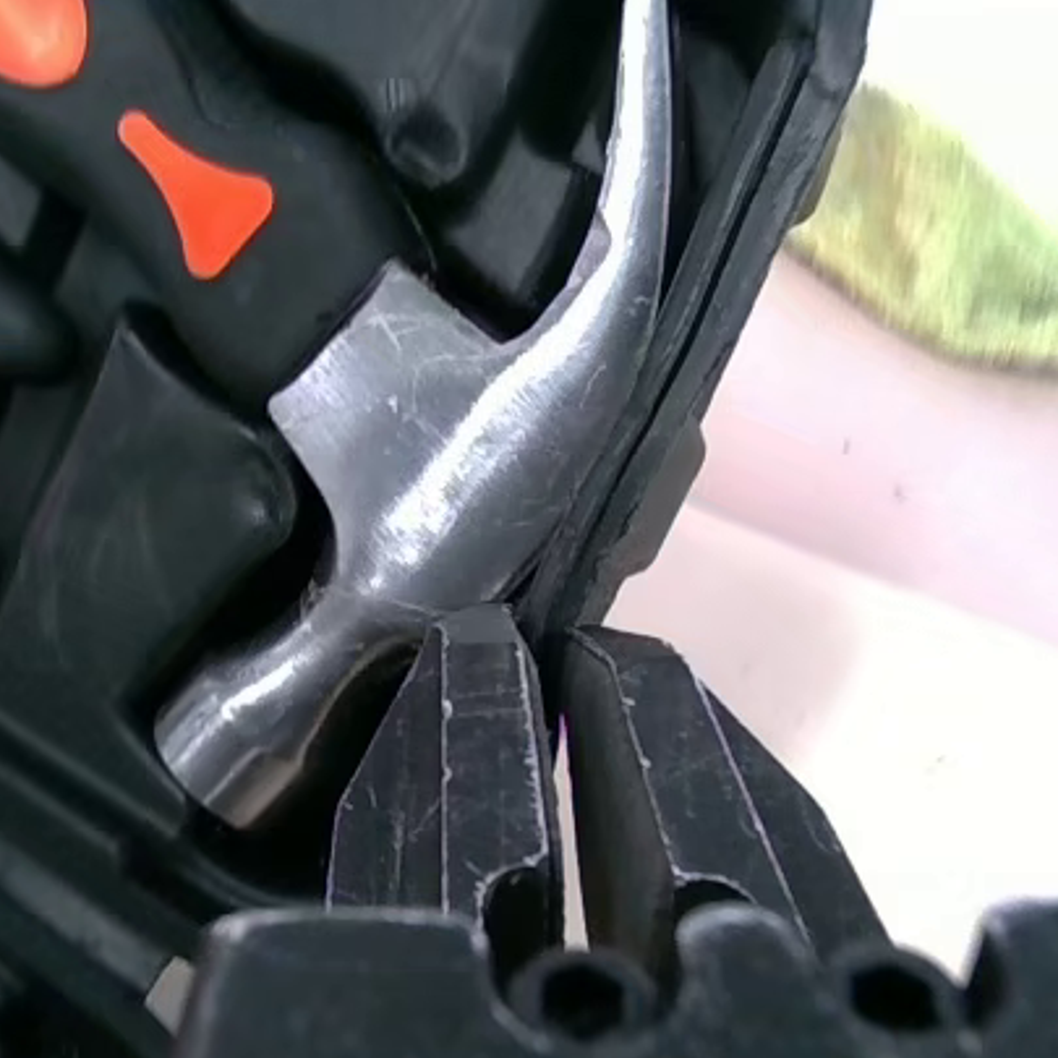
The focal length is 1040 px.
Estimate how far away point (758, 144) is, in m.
0.082
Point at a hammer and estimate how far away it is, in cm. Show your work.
Location: (448, 440)
Opposite edges: (344, 321), (562, 513)
Size in pixels = √((562 − 344)² + (513 − 321)²) = 290 px
Real size ≈ 2.5 cm
Depth = focal length × real size ÷ size in pixels = 1040 × 2.5 ÷ 290 = 9.0 cm
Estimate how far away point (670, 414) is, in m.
0.088
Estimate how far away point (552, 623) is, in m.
0.090
